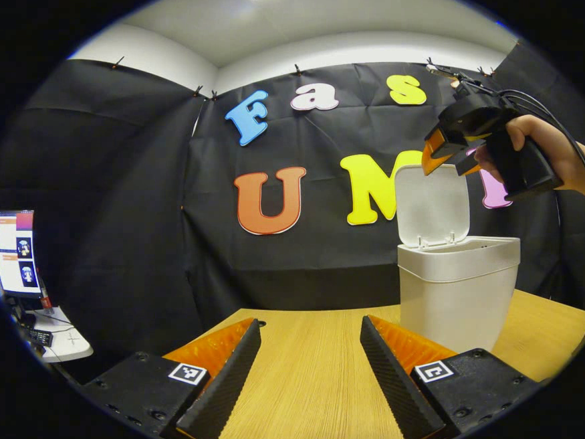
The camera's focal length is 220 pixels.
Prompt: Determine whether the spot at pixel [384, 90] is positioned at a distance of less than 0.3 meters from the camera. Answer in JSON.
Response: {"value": false}

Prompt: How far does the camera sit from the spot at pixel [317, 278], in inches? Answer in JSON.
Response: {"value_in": 28.6}

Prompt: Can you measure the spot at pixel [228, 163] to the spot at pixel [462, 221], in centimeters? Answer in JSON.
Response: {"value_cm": 87.3}

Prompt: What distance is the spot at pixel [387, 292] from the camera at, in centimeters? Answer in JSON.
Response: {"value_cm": 66.8}

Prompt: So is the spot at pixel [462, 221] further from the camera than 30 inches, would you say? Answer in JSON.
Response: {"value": false}

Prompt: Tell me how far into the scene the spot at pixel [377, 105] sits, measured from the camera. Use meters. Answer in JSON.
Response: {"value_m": 0.769}

